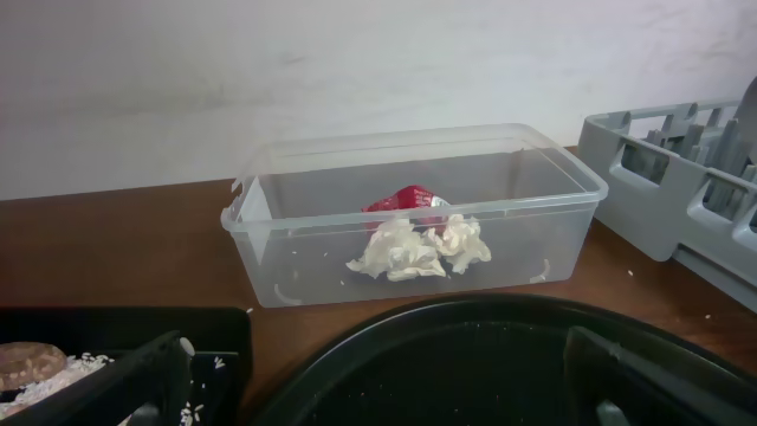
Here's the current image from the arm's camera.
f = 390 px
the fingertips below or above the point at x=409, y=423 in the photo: above
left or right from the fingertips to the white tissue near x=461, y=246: right
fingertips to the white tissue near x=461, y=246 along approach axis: 0.202 meters
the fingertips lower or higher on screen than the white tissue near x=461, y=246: lower
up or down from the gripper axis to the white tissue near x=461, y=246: down
